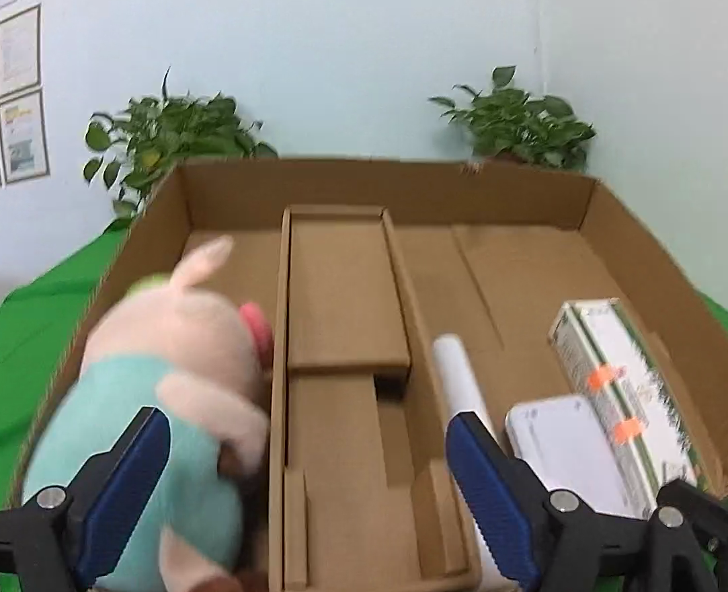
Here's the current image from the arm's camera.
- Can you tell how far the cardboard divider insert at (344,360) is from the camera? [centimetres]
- Its depth is about 22.6 cm.
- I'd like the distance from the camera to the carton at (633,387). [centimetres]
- The camera is 23.4 cm from the carton at (633,387).
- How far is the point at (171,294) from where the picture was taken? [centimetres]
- Close to 19.3 cm.
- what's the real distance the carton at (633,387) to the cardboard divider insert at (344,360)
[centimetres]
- They're about 19.9 cm apart.
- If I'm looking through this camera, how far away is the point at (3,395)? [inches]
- Looks like 10.5 in.
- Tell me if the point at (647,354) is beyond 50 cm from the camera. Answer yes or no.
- No.
